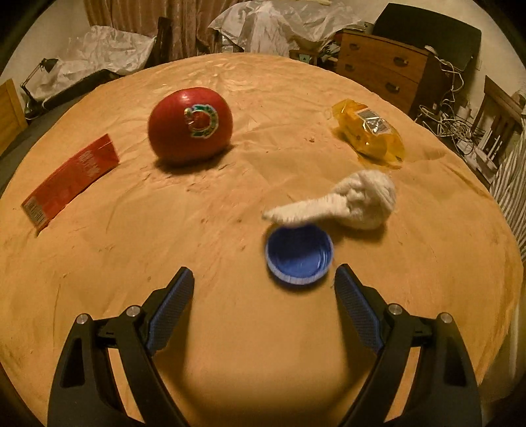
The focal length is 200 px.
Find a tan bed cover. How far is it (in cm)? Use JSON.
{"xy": [230, 329], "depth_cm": 9.6}
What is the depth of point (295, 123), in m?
0.241
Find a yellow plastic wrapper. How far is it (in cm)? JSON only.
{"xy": [370, 133], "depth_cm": 18.0}
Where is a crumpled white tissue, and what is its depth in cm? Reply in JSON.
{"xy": [355, 201], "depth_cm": 12.3}
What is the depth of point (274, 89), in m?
0.361
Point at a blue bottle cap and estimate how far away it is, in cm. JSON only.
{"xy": [299, 255], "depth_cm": 12.2}
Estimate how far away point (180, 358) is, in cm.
8.2
